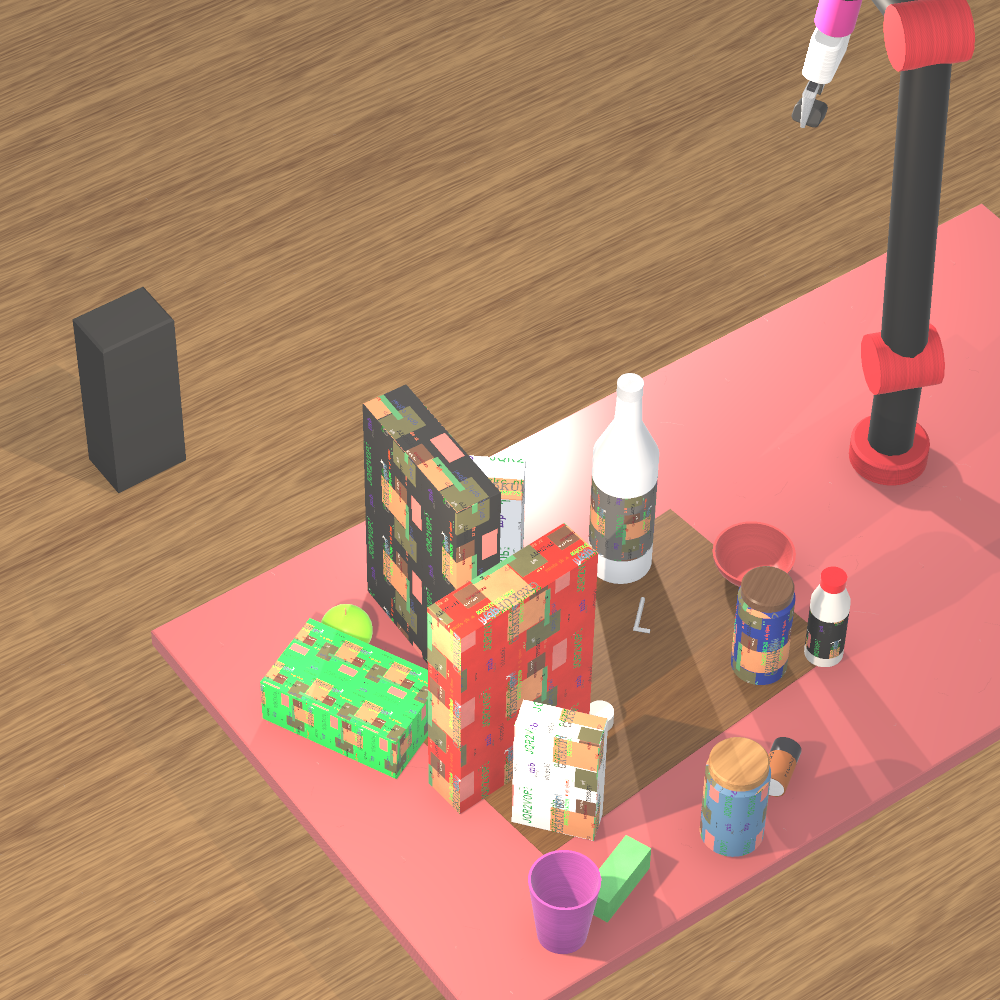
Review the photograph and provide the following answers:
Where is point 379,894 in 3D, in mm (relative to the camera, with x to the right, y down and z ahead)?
(-131, 428, 3518)

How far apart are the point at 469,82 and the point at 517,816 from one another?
8.047ft

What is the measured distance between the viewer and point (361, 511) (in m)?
5.08

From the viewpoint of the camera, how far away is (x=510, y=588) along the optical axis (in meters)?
3.41

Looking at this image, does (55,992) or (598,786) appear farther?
(55,992)

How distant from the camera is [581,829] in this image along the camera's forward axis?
3559mm

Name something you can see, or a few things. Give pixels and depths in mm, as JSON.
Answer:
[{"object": "cup", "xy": [563, 899], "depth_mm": 3487}, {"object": "charger", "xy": [813, 115], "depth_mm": 4009}]

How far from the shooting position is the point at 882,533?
12.729 ft

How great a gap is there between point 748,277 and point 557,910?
223.2 cm

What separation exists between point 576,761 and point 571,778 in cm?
3.2

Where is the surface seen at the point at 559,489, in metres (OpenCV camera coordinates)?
(0.072, -0.013, 3.921)

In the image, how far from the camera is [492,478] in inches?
145.73

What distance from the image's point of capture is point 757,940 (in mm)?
4545

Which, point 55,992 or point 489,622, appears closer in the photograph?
point 489,622

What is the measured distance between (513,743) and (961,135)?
2.44 meters

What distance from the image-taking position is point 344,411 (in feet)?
17.13

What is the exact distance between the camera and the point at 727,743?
11.466 ft

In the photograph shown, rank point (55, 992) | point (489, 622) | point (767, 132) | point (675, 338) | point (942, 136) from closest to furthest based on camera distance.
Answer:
point (489, 622) → point (942, 136) → point (55, 992) → point (675, 338) → point (767, 132)
